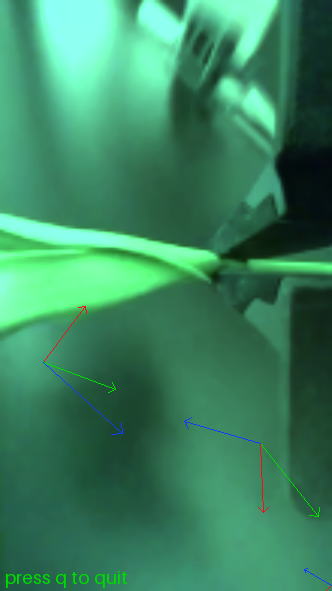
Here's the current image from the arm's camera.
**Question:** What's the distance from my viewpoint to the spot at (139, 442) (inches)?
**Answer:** 5.7 inches.

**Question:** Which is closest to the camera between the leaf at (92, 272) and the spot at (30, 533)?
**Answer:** The leaf at (92, 272).

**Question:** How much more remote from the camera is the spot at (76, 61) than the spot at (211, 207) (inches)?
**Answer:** 1.8 inches.

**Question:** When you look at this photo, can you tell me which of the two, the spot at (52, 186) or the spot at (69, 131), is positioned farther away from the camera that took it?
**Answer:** The spot at (69, 131).

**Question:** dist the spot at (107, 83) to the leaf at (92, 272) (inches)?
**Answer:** 10.8 inches.

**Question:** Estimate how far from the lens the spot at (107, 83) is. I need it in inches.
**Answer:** 11.0 inches.

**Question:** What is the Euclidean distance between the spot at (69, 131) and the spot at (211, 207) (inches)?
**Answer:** 5.0 inches.

